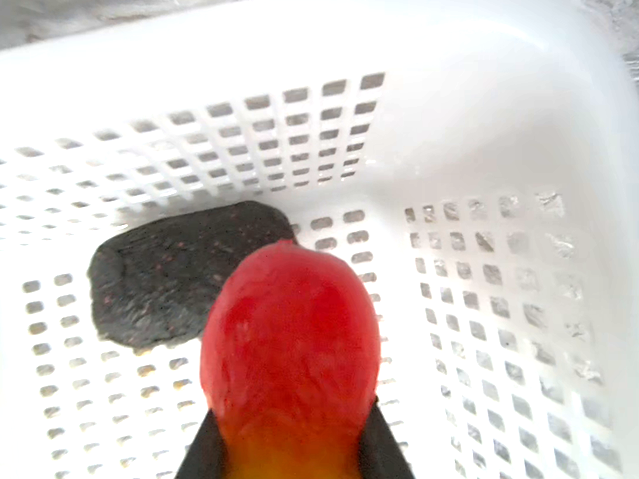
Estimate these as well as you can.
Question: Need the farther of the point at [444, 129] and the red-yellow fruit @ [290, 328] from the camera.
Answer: The point at [444, 129] is deeper.

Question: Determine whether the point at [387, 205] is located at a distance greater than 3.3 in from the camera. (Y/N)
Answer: Y

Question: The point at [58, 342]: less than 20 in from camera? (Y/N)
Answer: Y

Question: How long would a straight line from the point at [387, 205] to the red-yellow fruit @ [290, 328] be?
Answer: Somewhere around 4.4 in.

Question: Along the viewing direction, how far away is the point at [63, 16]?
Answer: I'd say 7.0 in.

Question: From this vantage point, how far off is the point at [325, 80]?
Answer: Estimated at 3.8 in.

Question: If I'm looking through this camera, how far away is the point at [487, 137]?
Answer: The camera is 4.5 in from the point at [487, 137].

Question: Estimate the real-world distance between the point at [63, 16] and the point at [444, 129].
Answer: About 7.5 in.

